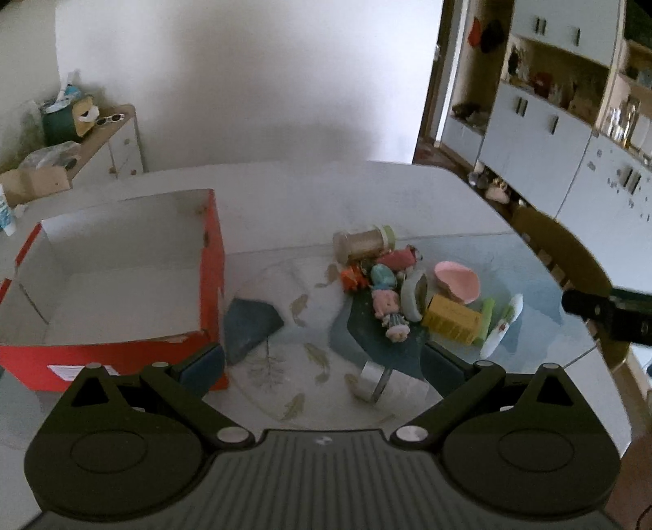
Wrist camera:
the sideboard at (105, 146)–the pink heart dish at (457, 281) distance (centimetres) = 101
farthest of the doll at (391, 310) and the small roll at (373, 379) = doll
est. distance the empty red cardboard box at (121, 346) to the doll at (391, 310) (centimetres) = 28
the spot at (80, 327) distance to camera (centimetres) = 30
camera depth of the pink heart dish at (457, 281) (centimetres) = 39
